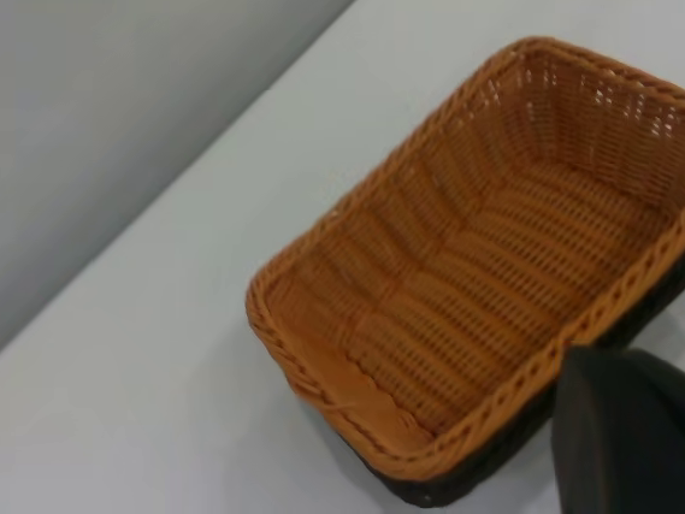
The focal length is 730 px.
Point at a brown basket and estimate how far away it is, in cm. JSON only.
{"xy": [492, 284], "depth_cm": 53.9}
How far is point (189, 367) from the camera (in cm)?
64.9
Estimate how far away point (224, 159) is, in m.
0.799
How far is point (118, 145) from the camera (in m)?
0.803
